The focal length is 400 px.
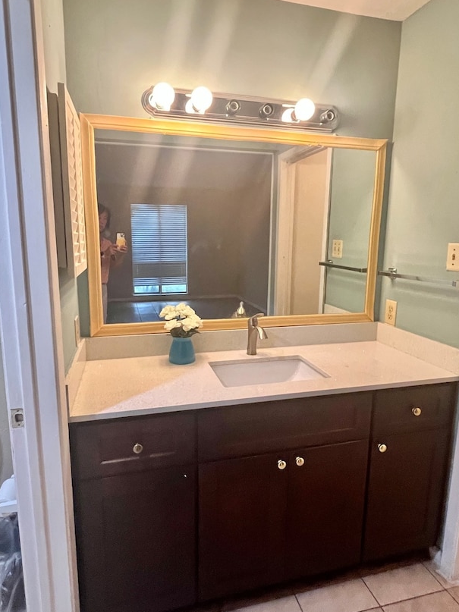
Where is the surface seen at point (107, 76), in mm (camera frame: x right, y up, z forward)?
(-478, 897, 1556)

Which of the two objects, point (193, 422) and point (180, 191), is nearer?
point (193, 422)

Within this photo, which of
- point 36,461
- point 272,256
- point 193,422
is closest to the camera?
point 36,461

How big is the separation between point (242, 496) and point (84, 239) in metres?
1.11

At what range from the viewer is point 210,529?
139 centimetres

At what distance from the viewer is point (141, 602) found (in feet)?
4.51

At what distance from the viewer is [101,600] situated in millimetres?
1331

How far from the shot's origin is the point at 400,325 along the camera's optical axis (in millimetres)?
1901

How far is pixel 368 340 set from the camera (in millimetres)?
2036

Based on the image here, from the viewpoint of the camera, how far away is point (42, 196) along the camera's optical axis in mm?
968

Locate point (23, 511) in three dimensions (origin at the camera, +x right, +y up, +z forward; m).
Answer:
(-0.58, -0.58, 1.13)

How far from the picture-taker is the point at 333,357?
70.0 inches

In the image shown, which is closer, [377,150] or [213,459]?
[213,459]

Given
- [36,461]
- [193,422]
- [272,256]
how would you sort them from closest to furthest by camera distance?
[36,461], [193,422], [272,256]

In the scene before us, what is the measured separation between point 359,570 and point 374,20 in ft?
7.88

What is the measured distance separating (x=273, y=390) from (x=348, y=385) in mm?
283

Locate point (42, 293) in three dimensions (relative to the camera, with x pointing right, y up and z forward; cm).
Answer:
(-47, 3, 100)

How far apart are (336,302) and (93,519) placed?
4.62 ft

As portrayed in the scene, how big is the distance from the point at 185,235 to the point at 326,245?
28.3 inches

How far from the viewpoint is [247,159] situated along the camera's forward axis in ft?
5.82

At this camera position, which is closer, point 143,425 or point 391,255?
point 143,425

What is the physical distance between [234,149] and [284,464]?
4.27 feet

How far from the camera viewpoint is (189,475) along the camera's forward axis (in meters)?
1.33
